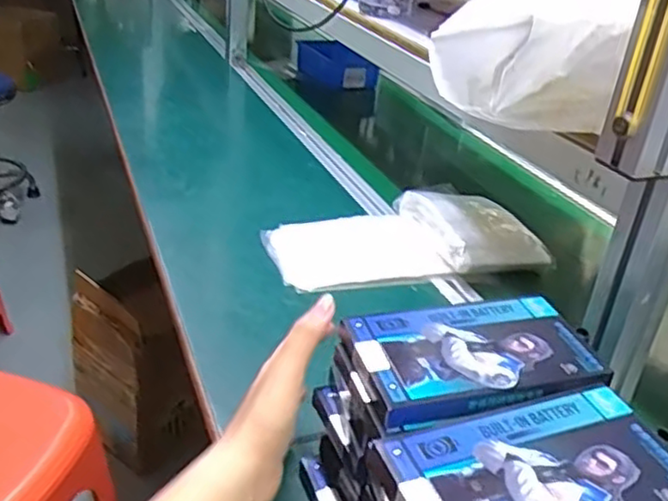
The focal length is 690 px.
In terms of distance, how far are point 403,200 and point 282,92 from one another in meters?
0.560

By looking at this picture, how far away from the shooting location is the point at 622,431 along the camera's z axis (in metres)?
0.409

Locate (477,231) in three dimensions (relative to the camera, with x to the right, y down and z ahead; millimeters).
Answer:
(171, -23, 819)

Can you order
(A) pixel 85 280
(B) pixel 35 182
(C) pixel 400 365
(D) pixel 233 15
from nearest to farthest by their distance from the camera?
1. (C) pixel 400 365
2. (A) pixel 85 280
3. (D) pixel 233 15
4. (B) pixel 35 182

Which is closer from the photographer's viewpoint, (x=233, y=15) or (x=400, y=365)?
(x=400, y=365)

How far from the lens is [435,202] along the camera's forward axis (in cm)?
86.2

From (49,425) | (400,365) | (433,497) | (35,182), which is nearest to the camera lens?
(433,497)

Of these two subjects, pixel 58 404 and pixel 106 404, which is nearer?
pixel 58 404

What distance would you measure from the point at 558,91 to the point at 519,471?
304 mm

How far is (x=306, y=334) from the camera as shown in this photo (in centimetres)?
44.1

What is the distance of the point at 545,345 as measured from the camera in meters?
0.482

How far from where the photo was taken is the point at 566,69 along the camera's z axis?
0.518m

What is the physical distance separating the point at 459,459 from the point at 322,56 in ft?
4.075

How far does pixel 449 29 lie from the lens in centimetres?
67.6

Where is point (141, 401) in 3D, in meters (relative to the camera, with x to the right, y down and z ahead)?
(-0.375, 0.293, 1.336)

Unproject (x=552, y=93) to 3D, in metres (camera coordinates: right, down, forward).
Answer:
(0.172, -0.123, 0.542)

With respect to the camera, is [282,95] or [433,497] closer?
[433,497]

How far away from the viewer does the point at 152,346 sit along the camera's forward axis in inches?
50.50

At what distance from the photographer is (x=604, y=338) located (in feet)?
1.820

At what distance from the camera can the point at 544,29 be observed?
19.56 inches

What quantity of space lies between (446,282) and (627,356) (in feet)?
0.895

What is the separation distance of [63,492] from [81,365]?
56.5cm

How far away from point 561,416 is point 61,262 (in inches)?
90.04
